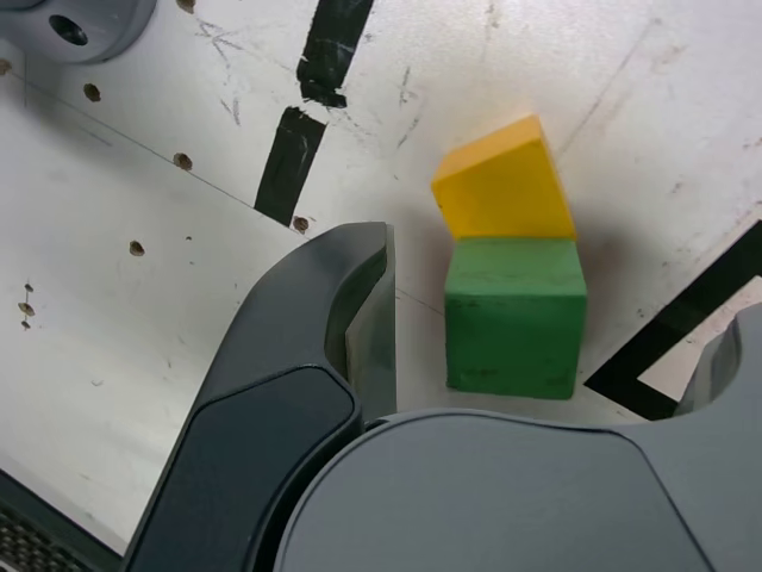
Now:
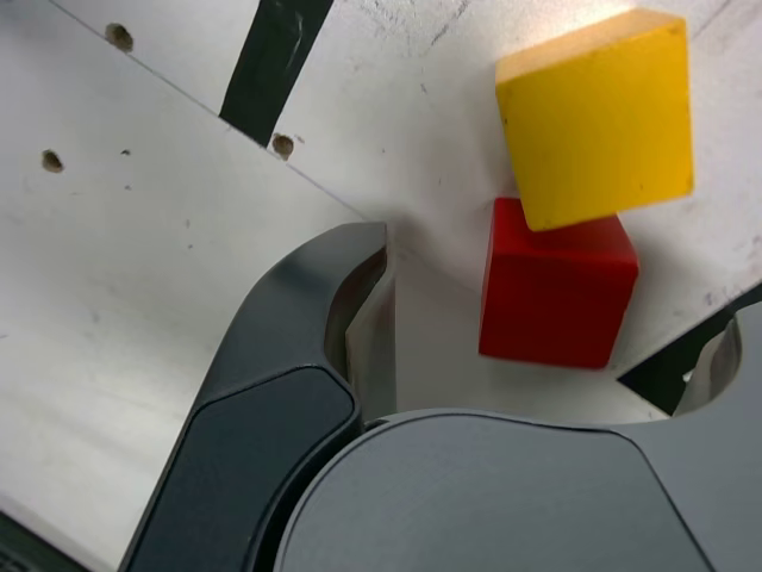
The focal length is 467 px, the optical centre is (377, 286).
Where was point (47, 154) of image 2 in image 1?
[133, 243]
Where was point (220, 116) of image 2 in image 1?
[254, 208]
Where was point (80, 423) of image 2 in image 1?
[157, 453]
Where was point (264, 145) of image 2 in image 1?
[287, 225]
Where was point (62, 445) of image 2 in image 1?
[143, 473]
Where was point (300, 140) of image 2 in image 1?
[313, 219]
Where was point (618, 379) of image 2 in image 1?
[586, 383]
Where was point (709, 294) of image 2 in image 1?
[639, 309]
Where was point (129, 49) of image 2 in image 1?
[189, 168]
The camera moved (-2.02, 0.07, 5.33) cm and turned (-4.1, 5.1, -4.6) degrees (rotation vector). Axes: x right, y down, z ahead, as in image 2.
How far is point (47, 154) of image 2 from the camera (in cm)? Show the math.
Same point in image 1: (133, 243)
Lens distortion: small
With the camera's turn undone = (133, 243) rotated by (4.1, -5.1, 4.6) degrees = (80, 183)
Disparity in x = 80 − 47 = 33 px
Pixels from centre = 80 − 377 = -297 px
Depth = (focal length × move right − pixels from centre × move ahead) ÷ disparity = (467 × (-2.02) − (-297) × 5.33) ÷ 33 = (-943.34 − (-1583.01)) ÷ 33 = 639.67 ÷ 33 = 19.4 cm
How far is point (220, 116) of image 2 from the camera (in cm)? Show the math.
Same point in image 1: (254, 208)
Lens distortion: small
With the camera's turn undone = (254, 208) rotated by (4.1, -5.1, 4.6) degrees = (214, 159)
Disparity in y = 159 − 116 = 43 px
Pixels from centre = 159 − 286 = -127 px
Depth = (focal length × move down − pixels from centre × move ahead) ÷ disparity = (467 × 0.07 − (-127) × 5.33) ÷ 43 = (32.69 − (-676.91)) ÷ 43 = 709.6 ÷ 43 = 16.5 cm
